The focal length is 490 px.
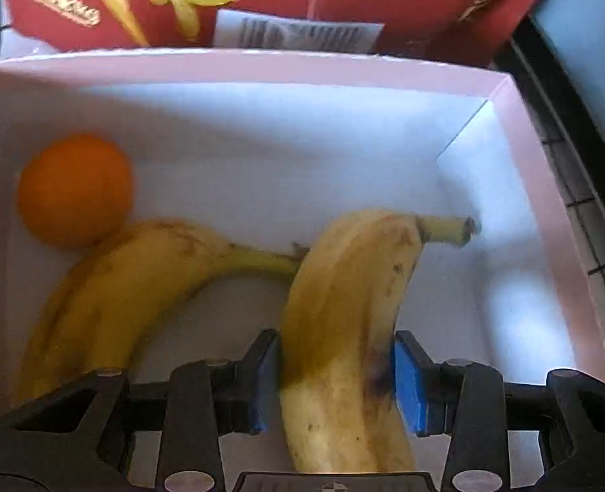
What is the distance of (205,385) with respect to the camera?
0.09m

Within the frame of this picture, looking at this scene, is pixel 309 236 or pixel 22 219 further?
pixel 309 236

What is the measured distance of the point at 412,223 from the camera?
16.0 cm

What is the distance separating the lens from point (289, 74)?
0.15 m

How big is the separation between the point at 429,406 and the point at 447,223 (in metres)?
0.11

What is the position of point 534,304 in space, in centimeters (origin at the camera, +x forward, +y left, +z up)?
(16.7, -8.6, -2.2)

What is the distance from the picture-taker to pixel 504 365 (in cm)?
18.2

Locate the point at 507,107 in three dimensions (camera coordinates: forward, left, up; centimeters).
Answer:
(16.9, -7.7, 5.2)

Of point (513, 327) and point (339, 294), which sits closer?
point (339, 294)

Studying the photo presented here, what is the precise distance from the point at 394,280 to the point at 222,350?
0.07 metres

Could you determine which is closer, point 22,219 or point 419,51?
point 22,219

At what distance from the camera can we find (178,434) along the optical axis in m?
0.07

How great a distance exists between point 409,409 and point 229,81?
0.358ft

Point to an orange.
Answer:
[74, 190]

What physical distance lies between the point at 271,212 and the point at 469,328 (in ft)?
0.31

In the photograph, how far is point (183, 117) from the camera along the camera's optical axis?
15.7cm

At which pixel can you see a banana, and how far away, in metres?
(350, 314), 0.133 metres

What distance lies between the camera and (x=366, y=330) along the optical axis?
13.2 centimetres

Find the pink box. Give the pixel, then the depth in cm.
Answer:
[226,70], 14.3 cm

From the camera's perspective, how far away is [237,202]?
7.26 inches
